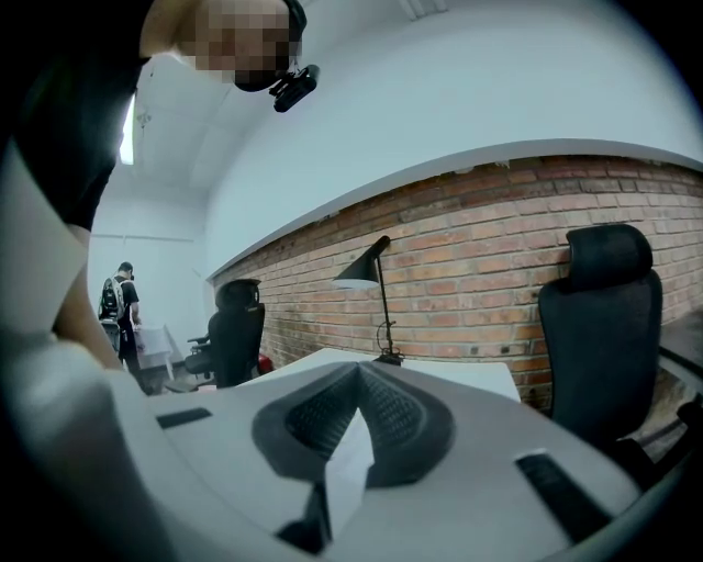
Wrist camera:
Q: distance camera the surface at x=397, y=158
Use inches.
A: Close to 19.5in.
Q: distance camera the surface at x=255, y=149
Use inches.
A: Close to 47.4in.
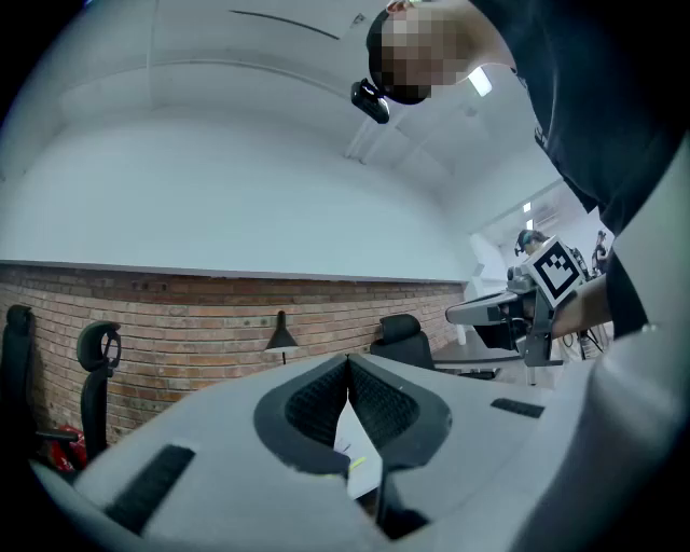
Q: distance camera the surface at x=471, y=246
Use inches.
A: Close to 78.9in.
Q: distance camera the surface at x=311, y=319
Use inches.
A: Close to 36.0in.
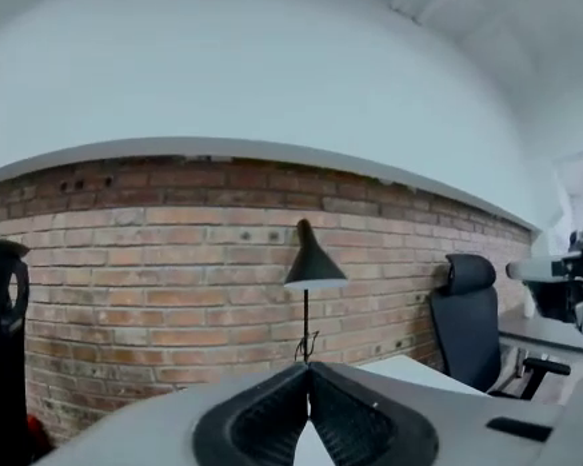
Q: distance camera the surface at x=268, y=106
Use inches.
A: Close to 21.3in.
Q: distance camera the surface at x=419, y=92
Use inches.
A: Close to 29.9in.
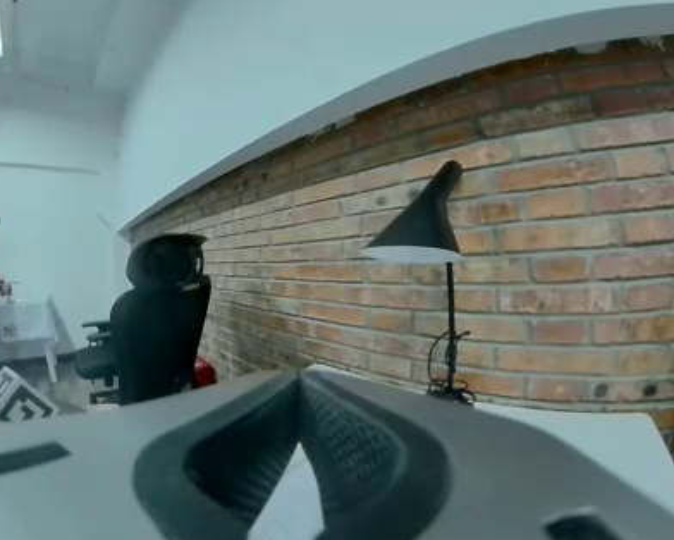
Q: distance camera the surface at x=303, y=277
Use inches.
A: Close to 31.7in.
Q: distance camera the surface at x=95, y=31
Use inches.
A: Close to 46.4in.
